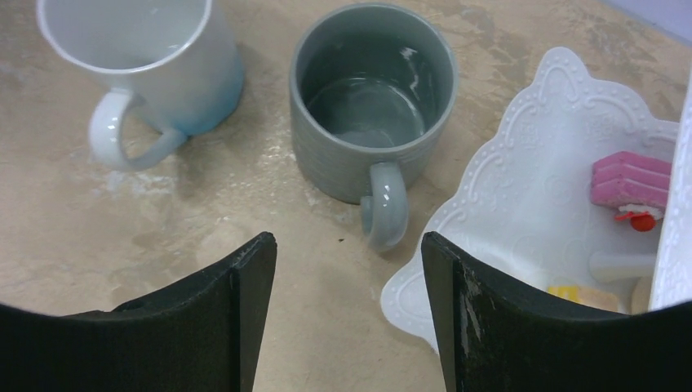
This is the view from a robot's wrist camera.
Does reaching the white mug seen at (154, 48) mean moving the hand left or right?
1. right
2. left
2.
The gripper must shift which way to line up with the grey mug seen at (373, 77), left or right?
1. right
2. left
1.
Tell me how far into the scene the grey mug seen at (373, 77) sits, measured from the camera.
1. 15 inches
2. 10 inches
3. 24 inches
2.
In the direction the gripper is pointing, how far off is the white mug seen at (154, 48)?
1. 6 inches
2. 11 inches
1.
